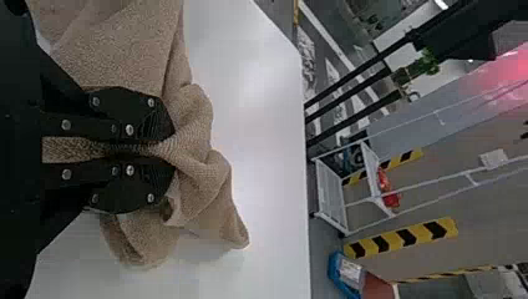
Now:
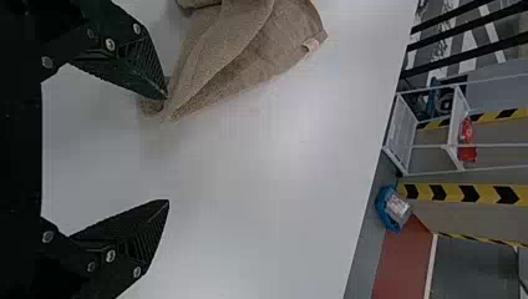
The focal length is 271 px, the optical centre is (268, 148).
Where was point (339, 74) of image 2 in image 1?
[235, 184]
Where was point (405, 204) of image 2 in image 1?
[357, 266]
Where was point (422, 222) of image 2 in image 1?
[378, 276]
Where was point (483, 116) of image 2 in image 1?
[391, 162]
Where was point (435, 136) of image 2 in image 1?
[359, 189]
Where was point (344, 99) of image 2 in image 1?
[248, 212]
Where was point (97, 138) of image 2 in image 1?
out of view
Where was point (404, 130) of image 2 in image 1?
[331, 192]
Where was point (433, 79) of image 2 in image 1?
[341, 137]
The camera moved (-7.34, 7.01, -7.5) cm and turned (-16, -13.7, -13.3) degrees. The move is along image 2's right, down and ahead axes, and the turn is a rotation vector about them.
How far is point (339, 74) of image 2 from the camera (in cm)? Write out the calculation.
Match in image 1: (235, 184)
Lens distortion: small
Corrected for the turn = (235, 184) rotated by (16, 13.7, 13.3) degrees = (301, 107)
Shift in x = 301 - 339 = -38 px
Pixels from centre = 301 - 268 = 33 px
Depth = (focal length * move right - pixels from centre * move ahead) / shift = (271 * (-7.34) - 33 * (-7.5)) / (-38) = (-1989.14 - (-247.5)) / (-38) = -1741.64 / (-38) = 45.8 cm
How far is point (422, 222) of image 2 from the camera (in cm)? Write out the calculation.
Match in image 1: (378, 276)
Lens distortion: small
Corrected for the turn = (378, 276) rotated by (16, 13.7, 13.3) degrees = (420, 231)
Shift in y = 231 - 222 = 9 px, too small to triangulate
Depth: about 242.2 cm
